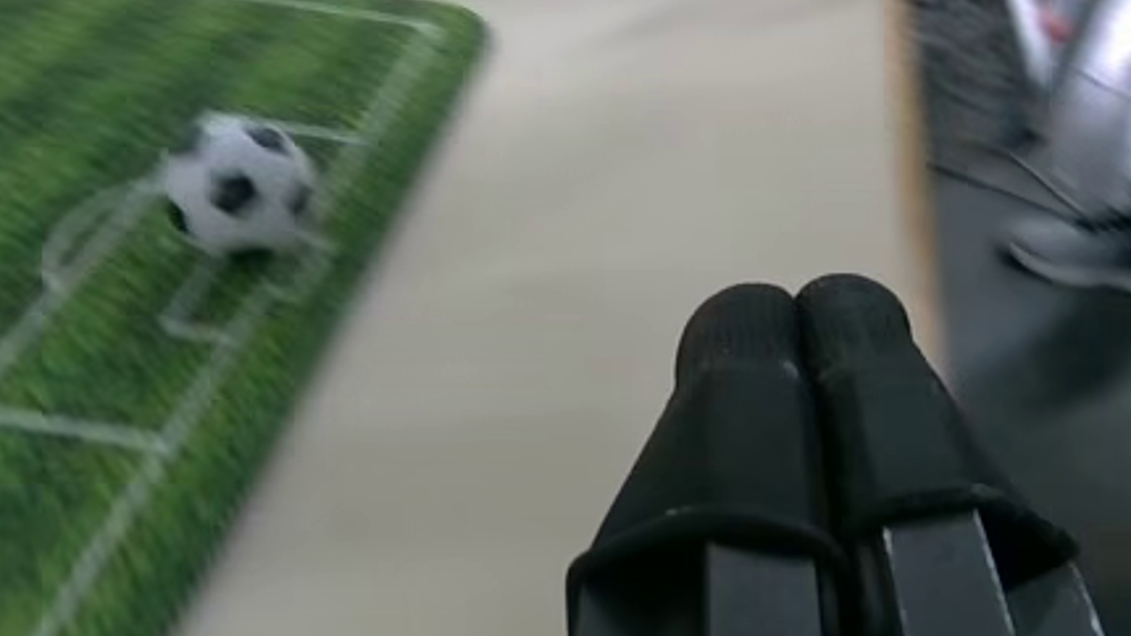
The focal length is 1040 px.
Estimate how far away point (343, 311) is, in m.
0.176
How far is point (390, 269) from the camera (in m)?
0.185
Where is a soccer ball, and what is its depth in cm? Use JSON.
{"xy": [238, 182], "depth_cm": 18.0}
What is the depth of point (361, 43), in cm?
24.2
